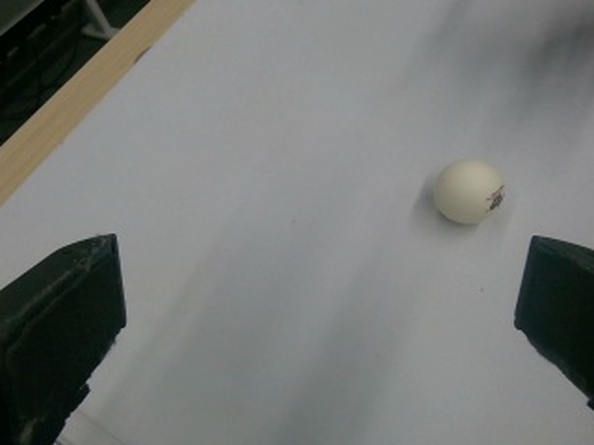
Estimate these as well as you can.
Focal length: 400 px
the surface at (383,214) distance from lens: 11.2 inches
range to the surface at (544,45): 13.5 inches
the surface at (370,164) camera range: 12.1 inches
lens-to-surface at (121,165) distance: 13.7 inches
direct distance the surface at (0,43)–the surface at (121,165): 70.4 inches
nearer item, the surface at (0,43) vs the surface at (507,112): The surface at (507,112)
